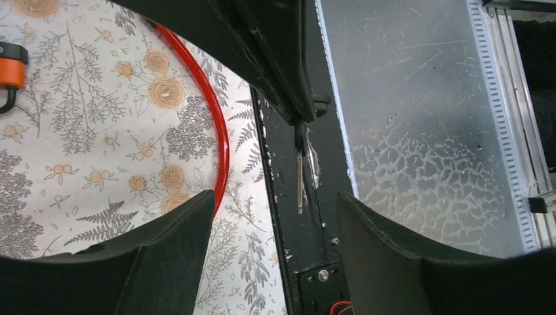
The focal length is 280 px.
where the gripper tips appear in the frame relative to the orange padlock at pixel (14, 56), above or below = Below.
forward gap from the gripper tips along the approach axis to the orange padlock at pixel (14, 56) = 18.7 cm.
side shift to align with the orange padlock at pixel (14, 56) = Left by 27.3 cm.
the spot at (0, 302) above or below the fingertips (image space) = Below.
